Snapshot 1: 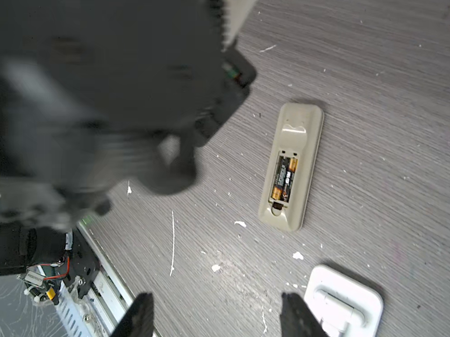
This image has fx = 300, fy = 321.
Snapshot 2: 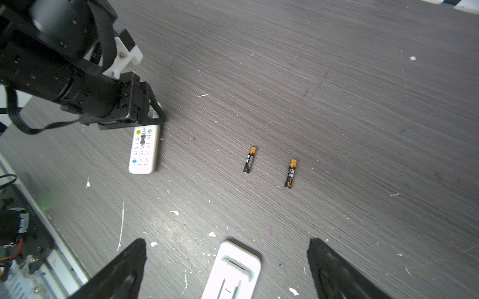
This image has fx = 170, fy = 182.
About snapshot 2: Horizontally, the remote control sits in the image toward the left.
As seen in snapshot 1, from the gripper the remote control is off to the right.
